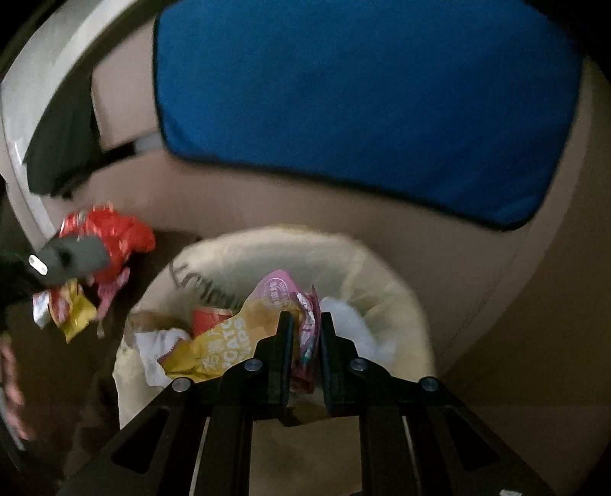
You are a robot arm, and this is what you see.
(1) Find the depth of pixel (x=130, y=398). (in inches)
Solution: 4.0 in
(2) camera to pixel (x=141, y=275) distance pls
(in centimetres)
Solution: 23.0 cm
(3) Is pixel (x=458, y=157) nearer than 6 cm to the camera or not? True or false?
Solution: false
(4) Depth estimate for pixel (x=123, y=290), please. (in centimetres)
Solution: 21.3 cm
